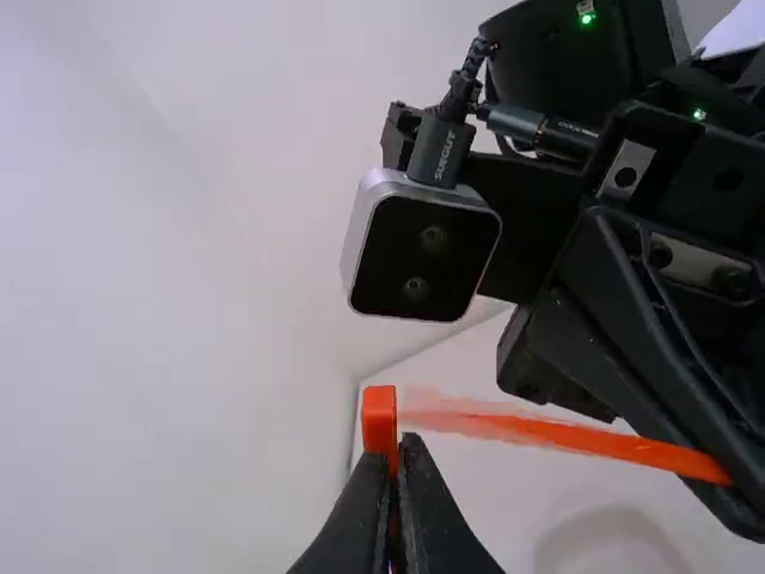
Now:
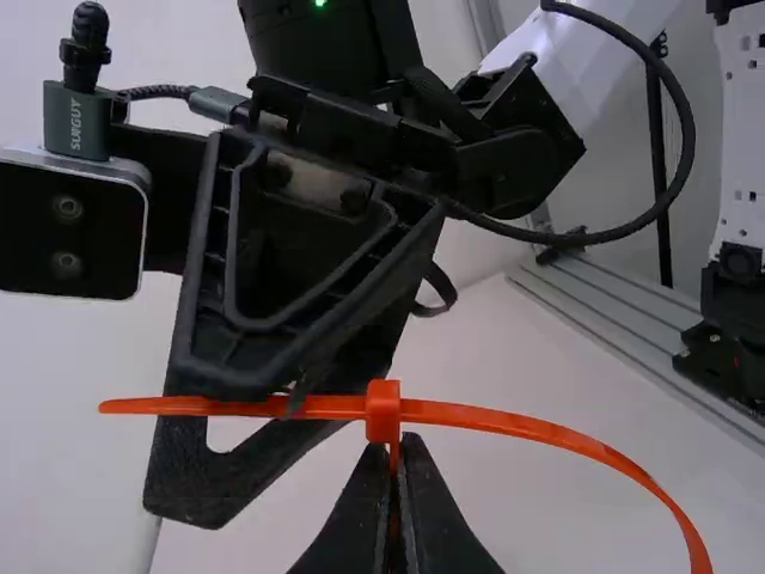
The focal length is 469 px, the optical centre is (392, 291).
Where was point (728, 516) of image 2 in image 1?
out of view
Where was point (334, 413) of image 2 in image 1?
moved
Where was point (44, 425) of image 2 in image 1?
[266, 382]
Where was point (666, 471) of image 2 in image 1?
out of view
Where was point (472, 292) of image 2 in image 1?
hidden
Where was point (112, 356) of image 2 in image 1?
[301, 326]
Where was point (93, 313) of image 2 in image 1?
[284, 291]
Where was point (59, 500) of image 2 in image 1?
[283, 440]
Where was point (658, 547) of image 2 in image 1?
out of view
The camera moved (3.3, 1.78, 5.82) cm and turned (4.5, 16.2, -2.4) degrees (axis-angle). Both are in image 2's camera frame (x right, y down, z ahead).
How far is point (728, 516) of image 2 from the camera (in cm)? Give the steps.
Same point in image 1: out of view, so can't triangulate
Depth ~ 40.2 cm
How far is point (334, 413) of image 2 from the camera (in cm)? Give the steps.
Same point in image 1: it moved, so can't triangulate
Depth ~ 9.0 cm
